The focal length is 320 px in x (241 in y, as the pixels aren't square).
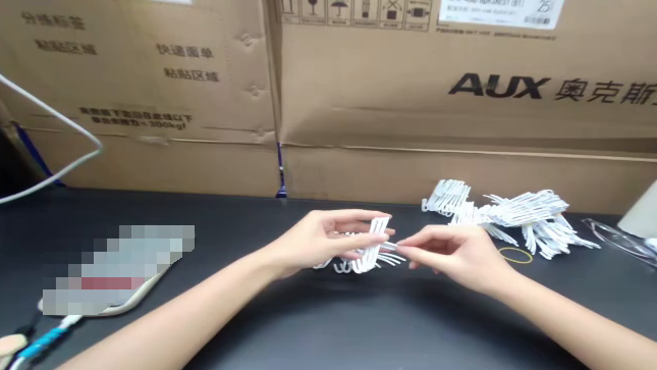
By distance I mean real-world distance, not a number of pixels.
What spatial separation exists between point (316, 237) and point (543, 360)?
0.256 metres

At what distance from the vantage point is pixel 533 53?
0.405 metres

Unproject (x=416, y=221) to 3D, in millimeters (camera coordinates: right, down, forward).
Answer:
(154, 83, 532)

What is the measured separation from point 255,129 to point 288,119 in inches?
2.12

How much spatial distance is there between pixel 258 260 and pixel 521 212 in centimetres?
35.8

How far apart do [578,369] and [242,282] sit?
0.318 meters

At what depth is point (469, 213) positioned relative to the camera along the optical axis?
17.57 inches

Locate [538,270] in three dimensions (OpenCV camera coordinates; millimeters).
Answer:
(281, 150, 376)

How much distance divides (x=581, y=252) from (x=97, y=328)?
59.0 centimetres

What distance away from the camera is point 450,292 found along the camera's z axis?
0.342m

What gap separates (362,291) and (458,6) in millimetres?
453

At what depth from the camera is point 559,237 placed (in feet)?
1.286

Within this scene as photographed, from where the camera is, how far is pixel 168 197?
0.609 m

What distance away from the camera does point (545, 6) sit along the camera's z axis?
1.257 feet

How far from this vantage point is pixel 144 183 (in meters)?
0.617

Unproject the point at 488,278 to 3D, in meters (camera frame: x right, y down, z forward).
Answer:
(0.143, 0.109, 0.256)

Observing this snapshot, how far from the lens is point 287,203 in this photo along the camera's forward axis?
0.583 m

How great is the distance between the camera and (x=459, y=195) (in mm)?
499
